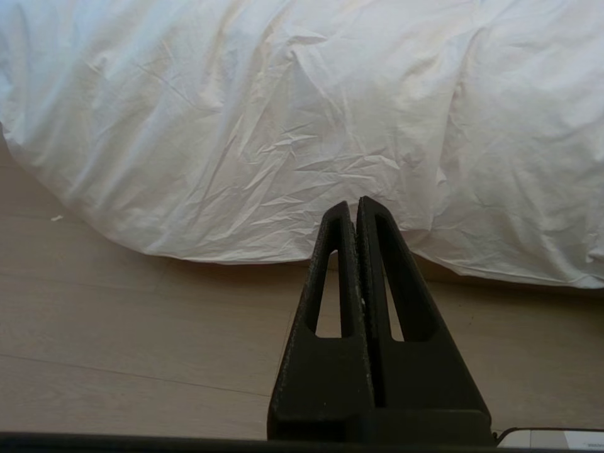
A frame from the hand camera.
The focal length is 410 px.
Does the floor at x=104, y=340 or the surface at x=490, y=23 sit farther from the camera?
The floor at x=104, y=340
Does the surface at x=589, y=341 or the surface at x=428, y=151 sit farther from the camera?
The surface at x=589, y=341
Does the surface at x=12, y=138 or the surface at x=138, y=407 sit farther from the camera?
The surface at x=138, y=407
Tell me if the surface at x=70, y=114 is nearer to the camera than 52 inches. Write 1 for yes and 0 for no.
1
Along the viewing direction, how far away is the surface at x=307, y=194?
25.7 inches
Find the real distance, not the image one, between the floor at x=104, y=340 and the surface at x=70, y=114.
19.9 inches
